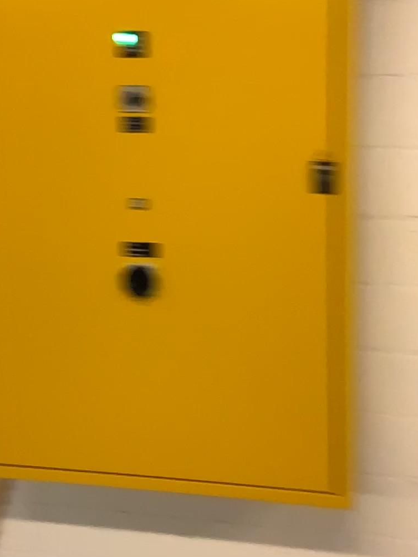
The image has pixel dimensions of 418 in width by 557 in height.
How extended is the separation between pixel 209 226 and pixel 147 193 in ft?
0.44

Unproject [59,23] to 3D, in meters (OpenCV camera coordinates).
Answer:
(-0.28, -0.47, 1.61)

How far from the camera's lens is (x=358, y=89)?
1859mm

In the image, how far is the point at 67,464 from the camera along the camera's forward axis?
6.07ft

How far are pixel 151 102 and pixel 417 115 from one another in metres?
0.59

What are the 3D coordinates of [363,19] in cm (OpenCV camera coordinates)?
(32, -54, 182)

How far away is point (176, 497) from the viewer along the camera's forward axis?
2.12m

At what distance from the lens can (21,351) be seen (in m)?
1.80

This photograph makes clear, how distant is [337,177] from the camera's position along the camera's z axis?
1.89m

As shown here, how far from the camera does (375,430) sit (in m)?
2.05

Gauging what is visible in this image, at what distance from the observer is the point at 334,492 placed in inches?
80.9

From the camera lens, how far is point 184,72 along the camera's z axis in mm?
1595

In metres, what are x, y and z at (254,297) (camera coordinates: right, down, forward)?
(0.09, 0.04, 1.69)

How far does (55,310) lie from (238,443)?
1.46 ft

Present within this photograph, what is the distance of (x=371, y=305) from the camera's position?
197 centimetres
